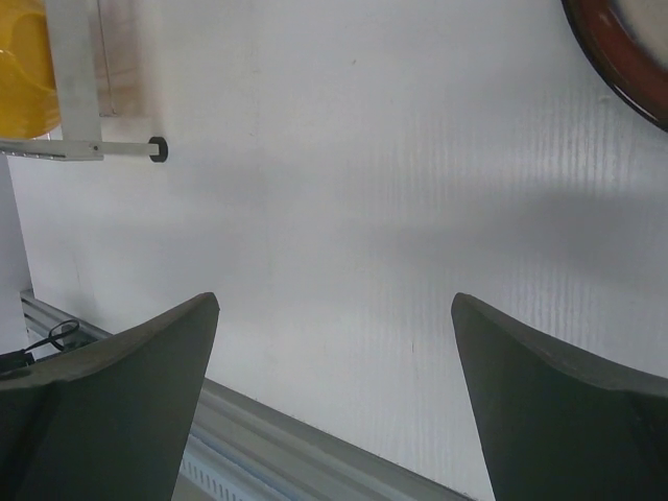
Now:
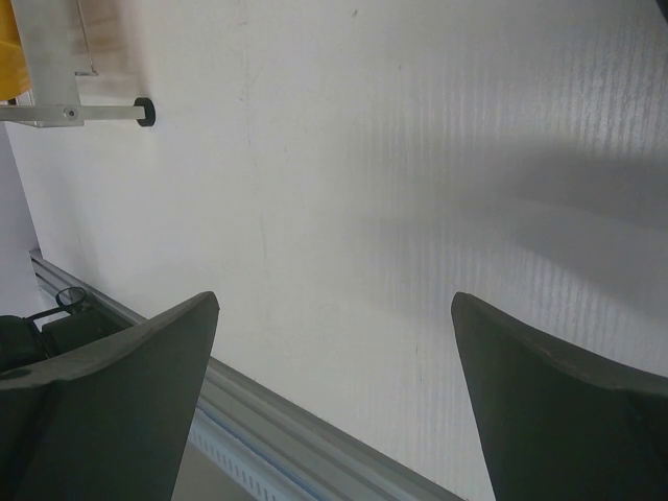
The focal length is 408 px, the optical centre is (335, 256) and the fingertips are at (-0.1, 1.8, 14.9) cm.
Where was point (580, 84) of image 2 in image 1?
[561, 136]
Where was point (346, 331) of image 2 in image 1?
[346, 340]
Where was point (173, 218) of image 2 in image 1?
[180, 246]
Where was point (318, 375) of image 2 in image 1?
[318, 385]
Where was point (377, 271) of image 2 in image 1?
[377, 283]
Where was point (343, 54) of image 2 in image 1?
[345, 96]
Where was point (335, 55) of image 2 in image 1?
[338, 97]
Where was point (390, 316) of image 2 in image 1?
[390, 324]
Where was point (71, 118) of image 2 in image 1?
[95, 152]
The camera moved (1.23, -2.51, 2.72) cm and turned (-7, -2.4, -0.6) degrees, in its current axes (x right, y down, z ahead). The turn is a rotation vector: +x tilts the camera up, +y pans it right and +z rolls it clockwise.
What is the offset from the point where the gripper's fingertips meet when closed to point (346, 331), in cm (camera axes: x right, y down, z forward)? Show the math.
Same point in image 1: (346, 340)
Lens distortion: small
With the camera's turn undone = (346, 340) rotated by (7, 2.4, 0.6) degrees = (362, 289)
Disparity in y = 289 - 331 = -42 px
Pixels from centre = 289 - 256 = 33 px
Depth = (focal length · move down - pixels from centre · move ahead) / disparity = (408 · (-2.51) - 33 · 2.72) / (-42) = (-1024.08 - 89.76) / (-42) = -1113.84 / (-42) = 26.5 cm
Right of the camera = (x - centre x) · depth / focal length = (346 - 335) · 26.5 / 408 = 0.7 cm
Down from the camera = (y - centre y) · depth / focal length = (331 - 256) · 26.5 / 408 = 4.9 cm
Offset = (right, down, depth) - fingertips = (0.7, 4.9, 26.5) - (-0.1, 1.8, 14.9) = (0.8, 3.1, 11.6) cm
If I closed now, would that point be between the fingertips? no
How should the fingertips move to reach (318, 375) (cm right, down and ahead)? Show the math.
Same point in image 1: (318, 385)
Lens distortion: small
With the camera's turn undone = (318, 385) rotated by (7, 2.4, 0.6) degrees = (334, 332)
Disparity in y = 332 - 375 = -43 px
Pixels from centre = 332 - 256 = 76 px
Depth = (focal length · move down - pixels from centre · move ahead) / disparity = (408 · (-2.51) - 76 · 2.72) / (-43) = (-1024.08 - 206.72) / (-43) = -1230.8 / (-43) = 28.6 cm
Right of the camera = (x - centre x) · depth / focal length = (318 - 335) · 28.6 / 408 = -1.2 cm
Down from the camera = (y - centre y) · depth / focal length = (375 - 256) · 28.6 / 408 = 8.3 cm
Offset = (right, down, depth) - fingertips = (-1.2, 8.3, 28.6) - (-0.1, 1.8, 14.9) = (-1.1, 6.5, 13.7) cm
If I closed now, would that point be between the fingertips? no
